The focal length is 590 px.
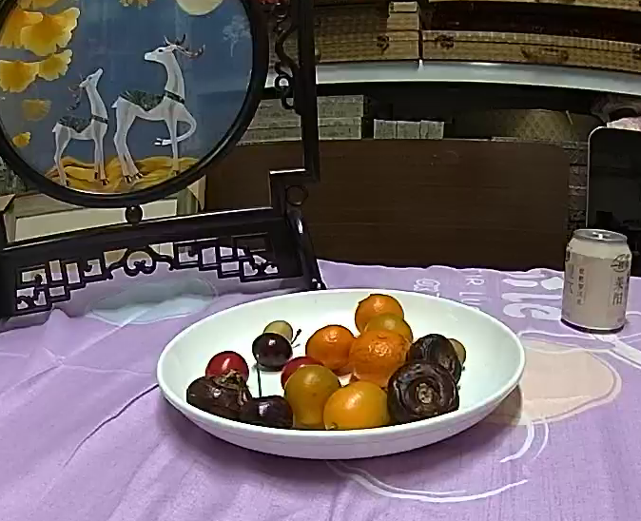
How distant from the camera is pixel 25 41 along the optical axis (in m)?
0.53

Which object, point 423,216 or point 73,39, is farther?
point 423,216

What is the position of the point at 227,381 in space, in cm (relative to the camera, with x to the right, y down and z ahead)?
(-5.7, 7.3, 34.8)

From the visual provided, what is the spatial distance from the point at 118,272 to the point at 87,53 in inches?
9.62

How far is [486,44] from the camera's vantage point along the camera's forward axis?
1179mm

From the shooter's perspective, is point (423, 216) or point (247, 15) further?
point (423, 216)

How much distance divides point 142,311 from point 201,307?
0.07 m

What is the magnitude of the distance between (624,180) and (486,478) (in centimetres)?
96.3

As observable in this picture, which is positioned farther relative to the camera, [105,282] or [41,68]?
[105,282]

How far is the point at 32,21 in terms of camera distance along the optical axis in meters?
0.53

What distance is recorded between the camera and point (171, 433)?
0.36m

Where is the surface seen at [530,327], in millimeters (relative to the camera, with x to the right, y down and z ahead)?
(198, 59, 526)

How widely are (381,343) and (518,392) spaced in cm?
10.6

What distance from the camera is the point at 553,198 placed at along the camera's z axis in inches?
46.30

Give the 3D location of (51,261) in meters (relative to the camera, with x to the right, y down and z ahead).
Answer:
(-0.300, -0.009, 0.609)

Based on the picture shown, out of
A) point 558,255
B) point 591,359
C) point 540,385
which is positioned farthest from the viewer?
point 558,255

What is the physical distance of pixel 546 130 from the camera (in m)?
1.23

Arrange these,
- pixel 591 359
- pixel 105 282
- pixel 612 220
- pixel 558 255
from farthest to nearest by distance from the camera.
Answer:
pixel 558 255
pixel 612 220
pixel 105 282
pixel 591 359

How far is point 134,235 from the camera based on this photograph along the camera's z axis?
615 millimetres

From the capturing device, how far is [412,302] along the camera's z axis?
1.649ft

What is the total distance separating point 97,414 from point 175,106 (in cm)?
33.9

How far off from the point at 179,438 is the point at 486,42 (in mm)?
1109

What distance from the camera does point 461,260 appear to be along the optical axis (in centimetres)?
125.4
